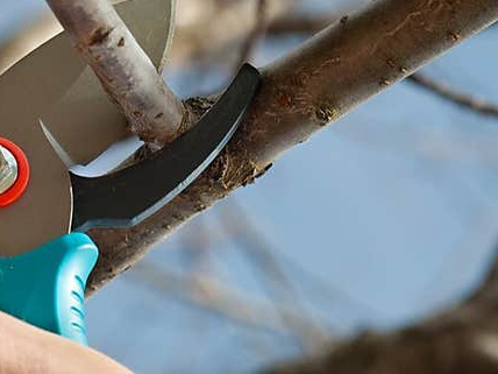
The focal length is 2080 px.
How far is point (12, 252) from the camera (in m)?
0.398
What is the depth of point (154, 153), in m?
0.399
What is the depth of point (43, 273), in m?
0.388
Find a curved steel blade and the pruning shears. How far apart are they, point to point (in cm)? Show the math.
Curved steel blade: pixel (163, 166), depth ≈ 39.6 cm
Pruning shears: pixel (12, 248), depth ≈ 39.8 cm
Gap in the image plane ≈ 3.3 cm
Depth gap = 39.8 − 39.6 = 0.2 cm
Distance = √(gap in the image plane² + depth gap²) = √(3.3² + 0.2²) = 3.3 cm
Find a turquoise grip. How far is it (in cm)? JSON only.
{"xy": [4, 290], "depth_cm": 38.8}
